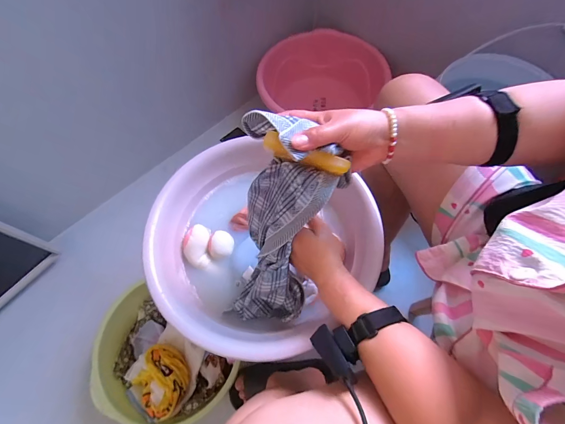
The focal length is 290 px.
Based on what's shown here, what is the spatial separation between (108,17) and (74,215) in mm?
669

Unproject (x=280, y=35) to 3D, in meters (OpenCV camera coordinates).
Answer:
(-0.009, -0.759, 1.235)

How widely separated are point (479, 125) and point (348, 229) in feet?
0.94

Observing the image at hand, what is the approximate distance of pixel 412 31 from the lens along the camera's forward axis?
1243mm

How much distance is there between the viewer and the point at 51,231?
0.94 metres

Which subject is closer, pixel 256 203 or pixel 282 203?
pixel 282 203

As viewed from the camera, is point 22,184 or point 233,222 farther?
point 22,184

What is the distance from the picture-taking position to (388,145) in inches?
13.27

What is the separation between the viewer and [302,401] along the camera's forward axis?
335 mm

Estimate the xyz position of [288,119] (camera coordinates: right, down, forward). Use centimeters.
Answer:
(0.7, -10.9, 33.7)

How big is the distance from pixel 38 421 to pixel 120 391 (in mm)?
720

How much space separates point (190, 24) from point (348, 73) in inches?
25.89

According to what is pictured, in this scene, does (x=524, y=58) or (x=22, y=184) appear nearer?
(x=524, y=58)

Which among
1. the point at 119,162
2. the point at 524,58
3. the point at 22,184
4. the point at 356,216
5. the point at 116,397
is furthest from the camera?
the point at 119,162

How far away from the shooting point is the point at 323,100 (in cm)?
128.9

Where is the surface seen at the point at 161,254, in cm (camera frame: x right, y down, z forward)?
(-21.6, 7.6, 51.1)

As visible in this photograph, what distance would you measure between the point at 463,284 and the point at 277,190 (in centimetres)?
27.1

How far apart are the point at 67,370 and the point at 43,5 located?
49.73 inches

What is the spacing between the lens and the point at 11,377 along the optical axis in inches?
39.49

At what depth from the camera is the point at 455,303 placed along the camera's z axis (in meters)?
0.37

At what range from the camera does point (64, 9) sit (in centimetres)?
87.6

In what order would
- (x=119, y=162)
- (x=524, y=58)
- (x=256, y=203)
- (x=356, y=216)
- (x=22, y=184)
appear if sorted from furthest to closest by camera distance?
(x=119, y=162)
(x=22, y=184)
(x=524, y=58)
(x=356, y=216)
(x=256, y=203)

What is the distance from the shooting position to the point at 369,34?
4.204ft
